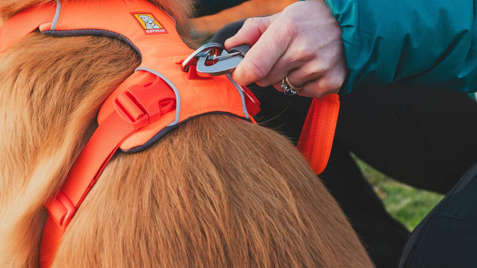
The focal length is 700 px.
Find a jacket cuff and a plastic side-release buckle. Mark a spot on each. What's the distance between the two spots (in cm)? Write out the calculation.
Jacket cuff: at (345, 25), depth ~ 68.2 cm
Plastic side-release buckle: at (145, 102), depth ~ 69.3 cm
Difference in the image plane ~ 21.0 cm
Depth difference = 69.3 - 68.2 = 1.1 cm
Total distance = sqrt(difference in the image plane**2 + depth difference**2) = sqrt(21.0**2 + 1.1**2) = 21.0 cm
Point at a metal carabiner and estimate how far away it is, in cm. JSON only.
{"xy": [215, 59], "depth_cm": 73.3}
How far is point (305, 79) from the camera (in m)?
0.711
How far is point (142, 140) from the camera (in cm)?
68.9
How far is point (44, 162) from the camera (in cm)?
72.9
